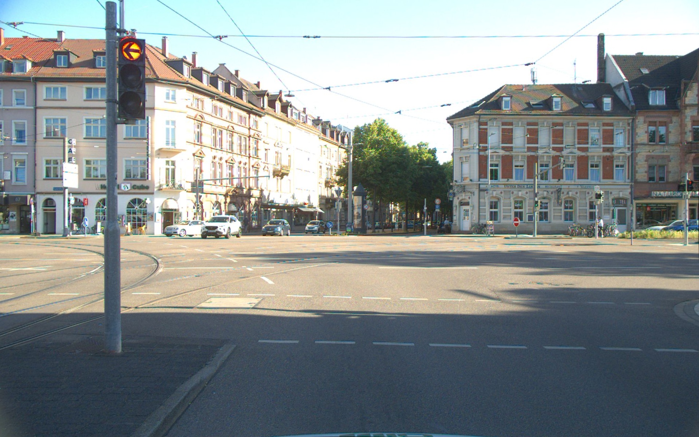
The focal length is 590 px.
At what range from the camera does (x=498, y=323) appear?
337 inches

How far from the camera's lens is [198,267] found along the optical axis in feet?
53.1

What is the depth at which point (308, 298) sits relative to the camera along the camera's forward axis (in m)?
10.4

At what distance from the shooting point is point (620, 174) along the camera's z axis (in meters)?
58.9

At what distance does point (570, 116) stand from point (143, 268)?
50.9 metres

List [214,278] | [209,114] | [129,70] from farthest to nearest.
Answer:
[209,114]
[214,278]
[129,70]

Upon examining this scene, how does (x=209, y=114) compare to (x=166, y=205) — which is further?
(x=209, y=114)

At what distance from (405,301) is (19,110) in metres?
58.5

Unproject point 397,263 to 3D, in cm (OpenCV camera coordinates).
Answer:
(130, 143, 1803)

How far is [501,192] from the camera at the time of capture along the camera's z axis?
190 feet

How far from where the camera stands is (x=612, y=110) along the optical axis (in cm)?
5823

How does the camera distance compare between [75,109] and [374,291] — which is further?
[75,109]

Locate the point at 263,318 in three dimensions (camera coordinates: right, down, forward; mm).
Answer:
(-1307, 1410, 8376)

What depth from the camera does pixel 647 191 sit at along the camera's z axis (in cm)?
5819

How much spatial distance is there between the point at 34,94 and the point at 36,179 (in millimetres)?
7836

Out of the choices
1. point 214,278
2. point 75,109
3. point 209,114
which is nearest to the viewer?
point 214,278

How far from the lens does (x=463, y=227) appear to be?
5944 cm

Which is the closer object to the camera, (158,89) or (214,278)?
(214,278)

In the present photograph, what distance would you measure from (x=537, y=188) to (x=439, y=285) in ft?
157

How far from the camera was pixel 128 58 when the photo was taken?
6.07 m

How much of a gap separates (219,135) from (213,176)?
470cm

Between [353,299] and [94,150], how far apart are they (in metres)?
53.7

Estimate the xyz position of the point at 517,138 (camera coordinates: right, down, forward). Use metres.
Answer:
(16.07, -7.20, 58.15)
